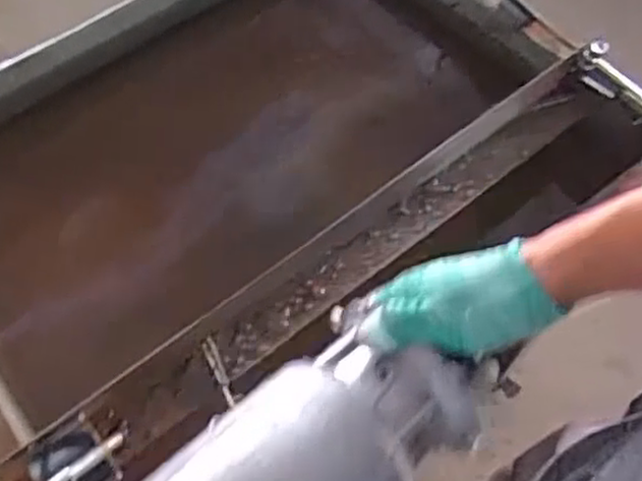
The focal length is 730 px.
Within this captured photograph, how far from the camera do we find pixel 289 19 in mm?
1012

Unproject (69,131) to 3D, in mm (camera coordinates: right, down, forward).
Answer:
(-356, -154, 989)

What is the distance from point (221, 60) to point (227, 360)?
1.711 feet

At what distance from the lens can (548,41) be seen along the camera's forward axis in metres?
0.896

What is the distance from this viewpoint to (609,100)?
2.647 ft

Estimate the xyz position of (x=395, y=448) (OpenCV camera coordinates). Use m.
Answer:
(0.045, 0.132, 0.484)

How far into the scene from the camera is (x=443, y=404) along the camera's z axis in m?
0.497

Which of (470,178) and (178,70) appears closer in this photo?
(470,178)

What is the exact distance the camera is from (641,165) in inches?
30.96

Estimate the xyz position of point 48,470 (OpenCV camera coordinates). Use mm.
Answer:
(-224, 187, 592)

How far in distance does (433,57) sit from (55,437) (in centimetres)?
68.0

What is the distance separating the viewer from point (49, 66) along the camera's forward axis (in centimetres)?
90.0

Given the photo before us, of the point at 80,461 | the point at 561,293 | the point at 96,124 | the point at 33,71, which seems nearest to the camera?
the point at 561,293

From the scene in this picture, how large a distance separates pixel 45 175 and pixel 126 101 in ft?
0.516

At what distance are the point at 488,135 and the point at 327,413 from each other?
0.416m

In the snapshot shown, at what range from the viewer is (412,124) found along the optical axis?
103.5 cm

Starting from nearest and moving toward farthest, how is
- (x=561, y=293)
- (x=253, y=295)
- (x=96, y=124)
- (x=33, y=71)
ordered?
(x=561, y=293) < (x=253, y=295) < (x=33, y=71) < (x=96, y=124)

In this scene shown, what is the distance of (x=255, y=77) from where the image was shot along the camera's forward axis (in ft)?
3.493

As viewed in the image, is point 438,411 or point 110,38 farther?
point 110,38

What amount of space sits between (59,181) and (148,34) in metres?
0.255

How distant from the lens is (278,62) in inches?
41.78

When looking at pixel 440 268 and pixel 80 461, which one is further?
pixel 80 461

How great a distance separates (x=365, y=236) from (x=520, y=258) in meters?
0.266
